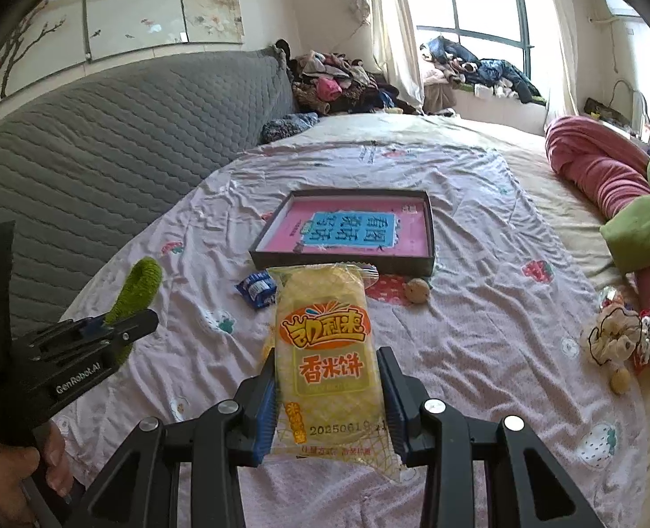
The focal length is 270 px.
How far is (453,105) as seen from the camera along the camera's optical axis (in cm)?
217.8

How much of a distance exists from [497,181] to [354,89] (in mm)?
1541

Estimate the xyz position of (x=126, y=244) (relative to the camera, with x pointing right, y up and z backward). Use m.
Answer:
(-0.578, 0.067, -0.639)

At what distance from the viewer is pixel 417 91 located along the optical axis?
2.034 meters

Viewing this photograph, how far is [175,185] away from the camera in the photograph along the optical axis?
0.831 metres

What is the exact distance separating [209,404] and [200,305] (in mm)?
175

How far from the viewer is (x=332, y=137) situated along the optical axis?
113.6 cm

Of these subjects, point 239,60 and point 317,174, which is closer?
point 317,174

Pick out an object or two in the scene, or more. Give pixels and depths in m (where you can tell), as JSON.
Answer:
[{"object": "dark shallow tray", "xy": [342, 229], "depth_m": 0.512}, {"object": "yellow rice cracker packet", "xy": [328, 355], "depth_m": 0.097}, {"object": "white scrunchie", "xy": [609, 336]}, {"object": "blue wrapper", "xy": [258, 288], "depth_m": 0.388}]

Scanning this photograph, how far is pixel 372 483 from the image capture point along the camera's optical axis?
0.181 meters

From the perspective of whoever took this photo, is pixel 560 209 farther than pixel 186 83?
No

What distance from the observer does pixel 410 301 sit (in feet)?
1.175

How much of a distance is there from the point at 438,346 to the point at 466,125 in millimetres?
1405

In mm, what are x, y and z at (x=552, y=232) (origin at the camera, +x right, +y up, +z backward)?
(483, 80, -429)

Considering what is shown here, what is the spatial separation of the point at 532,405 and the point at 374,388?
0.250m

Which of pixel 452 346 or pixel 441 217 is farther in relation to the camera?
pixel 441 217

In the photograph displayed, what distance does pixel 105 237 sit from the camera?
0.585m

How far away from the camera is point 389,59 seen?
1.950 m
